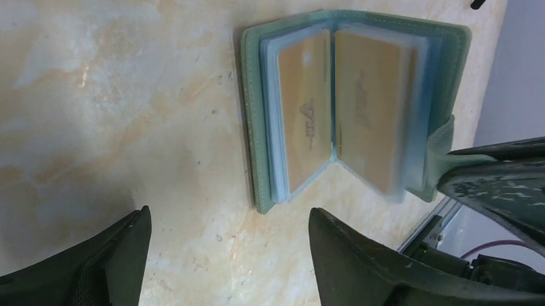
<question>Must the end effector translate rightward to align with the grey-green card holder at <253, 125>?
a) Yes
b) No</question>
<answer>a</answer>
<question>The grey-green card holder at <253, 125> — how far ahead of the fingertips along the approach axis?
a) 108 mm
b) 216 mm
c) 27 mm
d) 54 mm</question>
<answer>d</answer>
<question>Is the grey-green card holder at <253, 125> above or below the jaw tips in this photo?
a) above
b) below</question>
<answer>a</answer>
